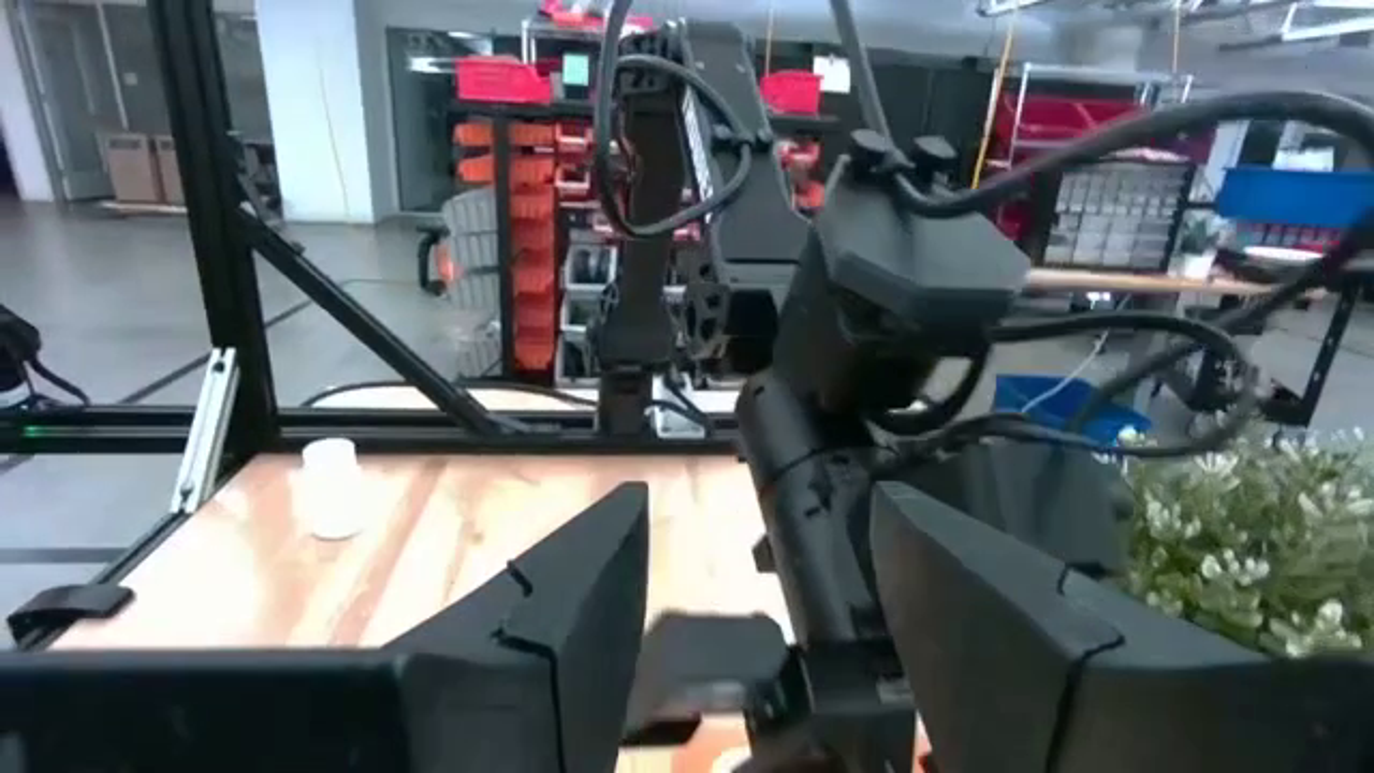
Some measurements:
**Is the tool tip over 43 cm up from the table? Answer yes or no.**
no

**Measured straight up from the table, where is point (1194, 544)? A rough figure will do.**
20 cm

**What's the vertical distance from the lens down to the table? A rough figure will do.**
33 cm

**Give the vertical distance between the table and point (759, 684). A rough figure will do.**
19 cm

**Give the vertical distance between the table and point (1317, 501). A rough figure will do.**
22 cm

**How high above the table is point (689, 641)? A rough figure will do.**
20 cm

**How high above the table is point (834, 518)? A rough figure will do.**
21 cm

